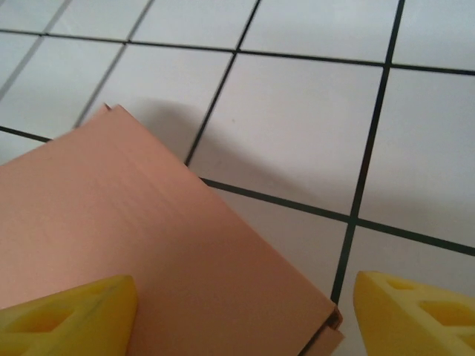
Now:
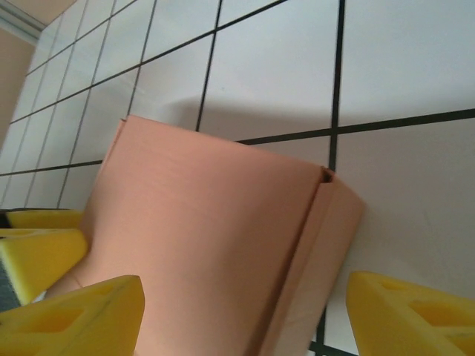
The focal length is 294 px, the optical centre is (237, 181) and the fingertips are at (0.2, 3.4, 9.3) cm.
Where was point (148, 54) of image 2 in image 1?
[140, 35]
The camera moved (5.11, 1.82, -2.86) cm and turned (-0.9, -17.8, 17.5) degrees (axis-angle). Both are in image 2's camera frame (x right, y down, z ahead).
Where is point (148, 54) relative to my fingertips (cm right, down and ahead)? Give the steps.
Same point in image 1: (140, 35)
Lens distortion: small
Without the rotation = (140, 35) rotated by (0.9, 17.8, -17.5) degrees = (196, 60)
Shift in x = 196 − 148 = 48 px
Pixels from centre = 196 − 237 = -41 px
Depth = (focal length × move right − pixels from centre × move ahead) ÷ shift = (294 × 5.11 − (-41) × (-2.86)) ÷ 48 = (1502.34 − 117.26) ÷ 48 = 1385.08 ÷ 48 = 28.9 cm
Right of the camera = (x − centre x) × depth ÷ focal length = (148 − 237) × 28.9 ÷ 294 = -8.7 cm
Down from the camera = (y − centre y) × depth ÷ focal length = (54 − 181) × 28.9 ÷ 294 = -12.5 cm
From the fingertips = (right, down, depth) − fingertips = (-8.7, -12.5, 28.9) − (0.2, 3.4, 9.3) = (-8.9, -15.9, 19.6) cm
Is that point where the fingertips would close? no
